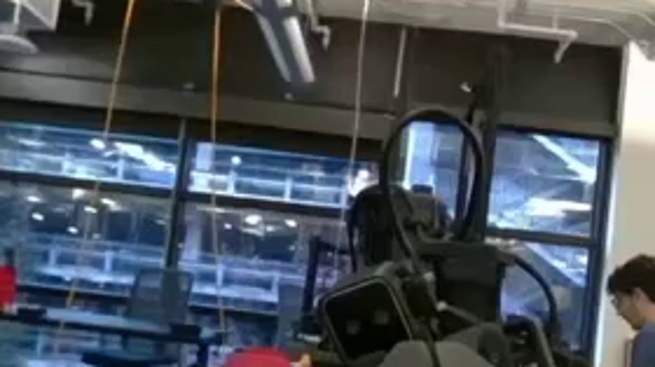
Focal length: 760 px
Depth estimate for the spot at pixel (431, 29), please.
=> 5.01 metres
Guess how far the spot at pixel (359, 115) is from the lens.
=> 4.94 metres
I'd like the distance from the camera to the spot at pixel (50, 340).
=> 4.71 metres
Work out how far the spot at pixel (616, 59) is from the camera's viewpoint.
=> 4.89 metres
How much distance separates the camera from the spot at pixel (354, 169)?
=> 4.89 metres
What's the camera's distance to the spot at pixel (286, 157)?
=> 4.93 metres
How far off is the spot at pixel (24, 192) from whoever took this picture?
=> 5.02 metres
